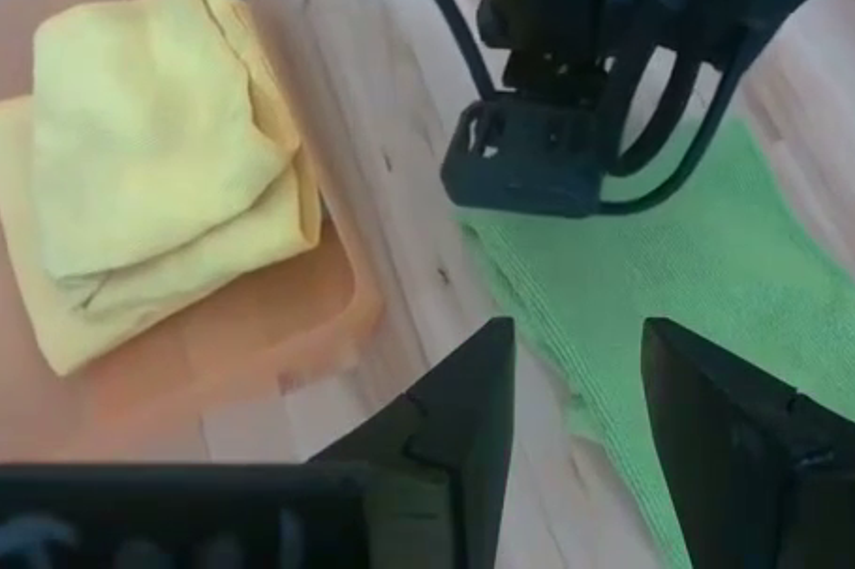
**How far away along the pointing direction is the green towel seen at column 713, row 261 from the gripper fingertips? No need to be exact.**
20 centimetres.

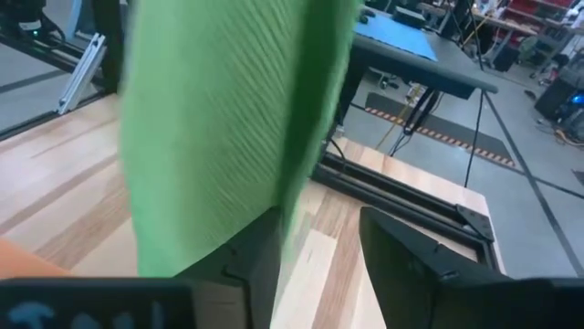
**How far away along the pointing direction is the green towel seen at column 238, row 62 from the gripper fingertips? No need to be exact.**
1 centimetre.

